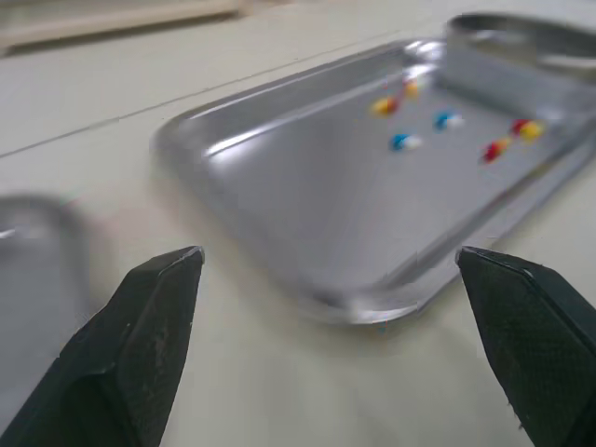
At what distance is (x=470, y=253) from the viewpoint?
97mm

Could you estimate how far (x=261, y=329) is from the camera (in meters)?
0.161

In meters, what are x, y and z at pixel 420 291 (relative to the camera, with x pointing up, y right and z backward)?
(-0.027, 0.048, -0.149)

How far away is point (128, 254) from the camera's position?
0.196m

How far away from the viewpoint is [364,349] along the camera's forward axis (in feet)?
0.512

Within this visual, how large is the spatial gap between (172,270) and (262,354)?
0.086 meters

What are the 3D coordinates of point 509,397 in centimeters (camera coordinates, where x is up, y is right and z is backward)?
(-3.7, 4.5, -7.8)

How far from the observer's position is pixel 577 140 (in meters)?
0.246

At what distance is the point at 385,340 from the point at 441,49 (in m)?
0.315

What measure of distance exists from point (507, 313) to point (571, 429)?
0.024m

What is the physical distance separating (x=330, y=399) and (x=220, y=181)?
157 mm

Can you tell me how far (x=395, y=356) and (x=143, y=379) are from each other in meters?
0.116

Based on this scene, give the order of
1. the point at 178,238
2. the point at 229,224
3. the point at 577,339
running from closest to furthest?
the point at 577,339, the point at 229,224, the point at 178,238

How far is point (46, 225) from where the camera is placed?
19.4 centimetres

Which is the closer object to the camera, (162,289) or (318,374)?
(162,289)

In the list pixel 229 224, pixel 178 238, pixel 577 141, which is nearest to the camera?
pixel 229 224

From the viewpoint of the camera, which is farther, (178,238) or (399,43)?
(399,43)

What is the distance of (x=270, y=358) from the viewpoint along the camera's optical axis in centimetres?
15.1

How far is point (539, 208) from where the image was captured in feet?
0.741

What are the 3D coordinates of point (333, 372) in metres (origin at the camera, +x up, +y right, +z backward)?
(-0.060, 0.013, -0.149)

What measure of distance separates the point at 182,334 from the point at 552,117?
1.108 feet

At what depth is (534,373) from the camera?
0.070 metres

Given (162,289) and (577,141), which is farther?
(577,141)
